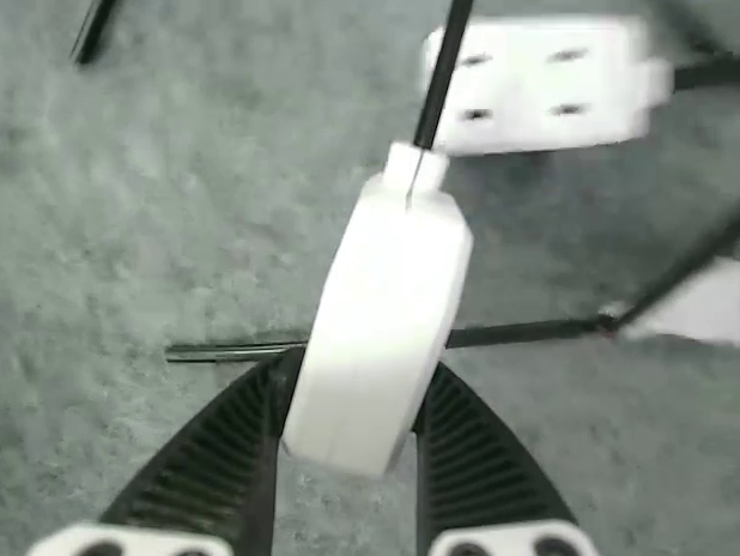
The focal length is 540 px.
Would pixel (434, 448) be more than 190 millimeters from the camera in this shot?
no

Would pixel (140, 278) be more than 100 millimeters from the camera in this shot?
yes

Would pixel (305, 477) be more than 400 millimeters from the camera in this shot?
no

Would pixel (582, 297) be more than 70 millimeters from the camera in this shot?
yes

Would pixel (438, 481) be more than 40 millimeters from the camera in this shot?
yes

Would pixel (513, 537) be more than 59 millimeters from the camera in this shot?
yes

